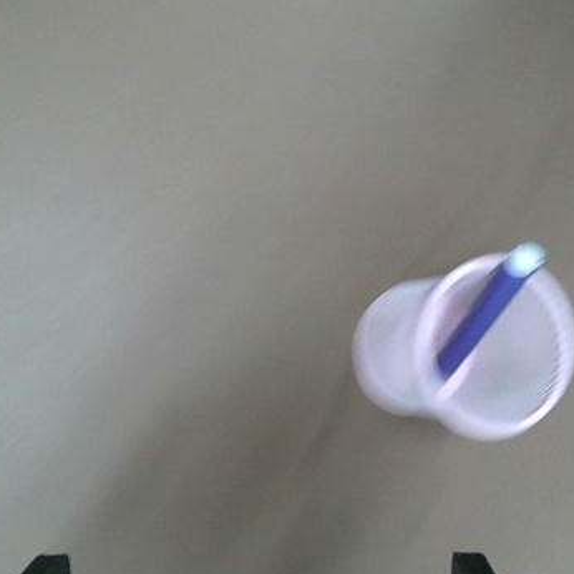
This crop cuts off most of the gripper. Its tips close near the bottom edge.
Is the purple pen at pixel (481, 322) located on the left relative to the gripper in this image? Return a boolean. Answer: False
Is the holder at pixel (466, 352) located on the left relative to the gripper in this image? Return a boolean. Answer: False
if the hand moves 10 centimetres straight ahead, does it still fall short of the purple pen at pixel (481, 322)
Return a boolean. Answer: True
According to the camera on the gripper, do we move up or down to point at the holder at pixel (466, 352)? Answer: I'd say up.
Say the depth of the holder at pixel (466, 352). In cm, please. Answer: It's roughly 35.2 centimetres from the lens.
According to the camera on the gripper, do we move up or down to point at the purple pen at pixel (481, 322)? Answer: Move up in the image.
